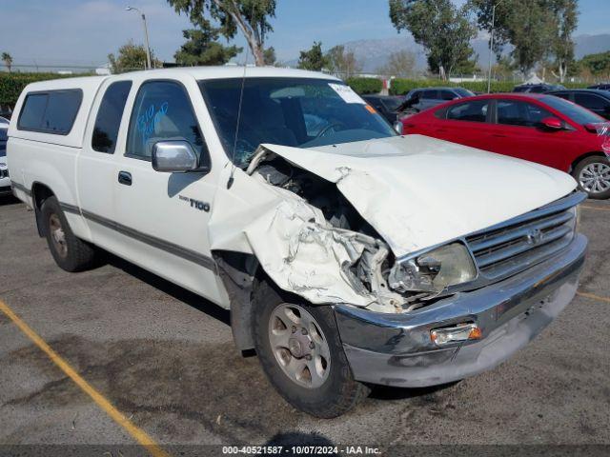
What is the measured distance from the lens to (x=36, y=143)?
5504 millimetres

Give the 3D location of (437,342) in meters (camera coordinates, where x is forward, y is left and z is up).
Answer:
(2.55, -0.62, -0.53)

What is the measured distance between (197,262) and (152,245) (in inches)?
24.0

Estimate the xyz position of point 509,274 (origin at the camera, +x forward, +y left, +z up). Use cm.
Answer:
(289, -108, -24)

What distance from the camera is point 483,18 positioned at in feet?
158

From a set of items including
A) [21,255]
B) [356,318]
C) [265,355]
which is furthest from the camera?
[21,255]

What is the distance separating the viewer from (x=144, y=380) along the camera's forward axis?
3.57m

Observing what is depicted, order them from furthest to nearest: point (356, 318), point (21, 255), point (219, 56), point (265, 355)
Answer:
point (219, 56)
point (21, 255)
point (265, 355)
point (356, 318)

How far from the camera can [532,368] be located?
3.51 m

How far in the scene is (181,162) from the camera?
330 centimetres

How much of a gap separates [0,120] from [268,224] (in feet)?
35.8

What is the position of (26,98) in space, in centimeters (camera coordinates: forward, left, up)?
(605, 307, 143)

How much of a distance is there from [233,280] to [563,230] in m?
2.07

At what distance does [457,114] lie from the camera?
9703 mm

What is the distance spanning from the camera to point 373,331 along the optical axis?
2527 mm

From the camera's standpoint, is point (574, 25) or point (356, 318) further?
point (574, 25)

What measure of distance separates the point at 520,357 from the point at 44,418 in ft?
9.84

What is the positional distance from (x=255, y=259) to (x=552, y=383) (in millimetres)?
1955

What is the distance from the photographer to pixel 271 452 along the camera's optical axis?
2830 millimetres

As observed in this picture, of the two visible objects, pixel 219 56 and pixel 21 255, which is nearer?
pixel 21 255

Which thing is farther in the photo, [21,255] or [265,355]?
[21,255]

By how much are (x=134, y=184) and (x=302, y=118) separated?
4.34ft

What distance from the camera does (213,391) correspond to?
340cm
